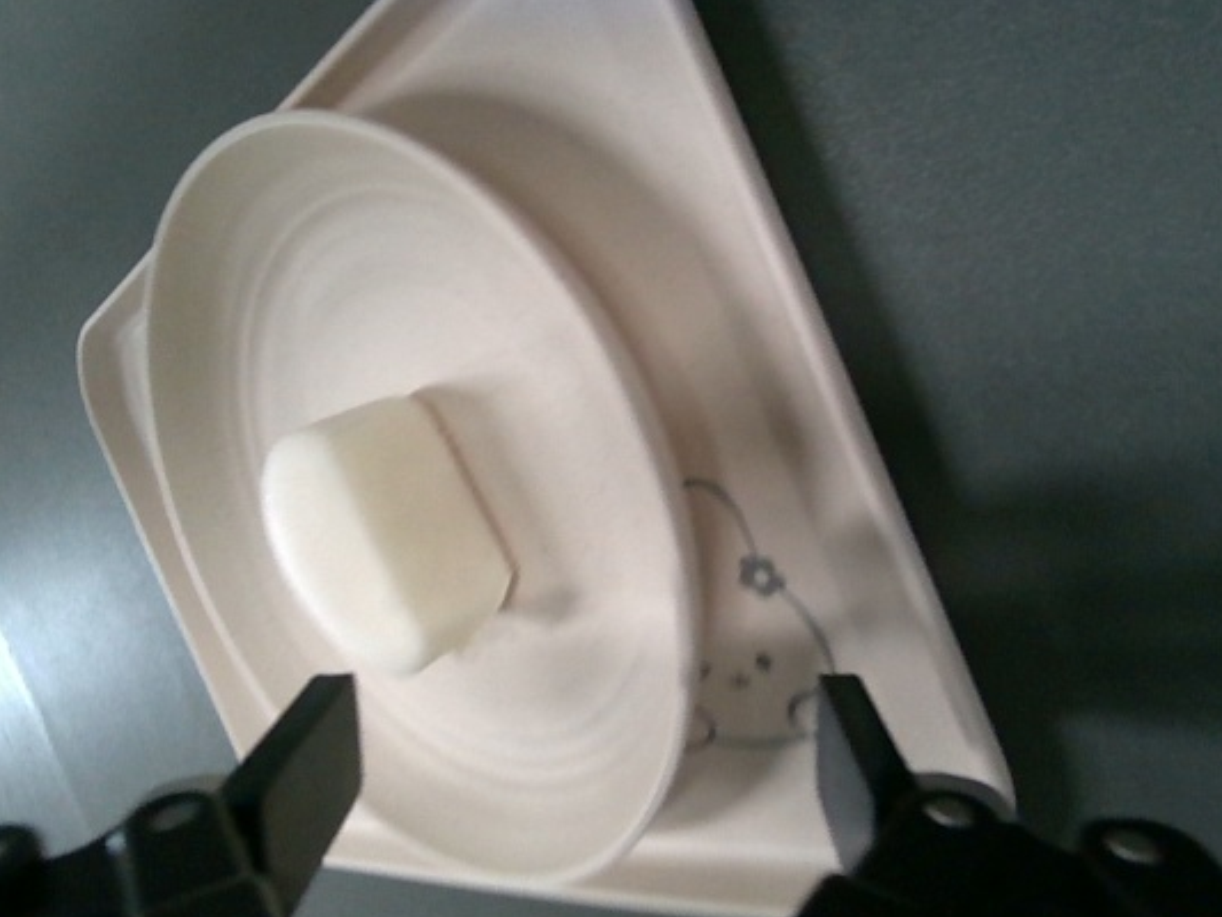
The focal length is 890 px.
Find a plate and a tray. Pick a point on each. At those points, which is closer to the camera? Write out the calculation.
Plate: pixel (338, 271), depth ~ 24.2 cm
Tray: pixel (537, 49), depth ~ 18.3 cm
Depths: 18.3 < 24.2
Closer: tray
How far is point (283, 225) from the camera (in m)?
0.248
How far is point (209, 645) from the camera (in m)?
0.348
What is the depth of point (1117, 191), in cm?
13.3
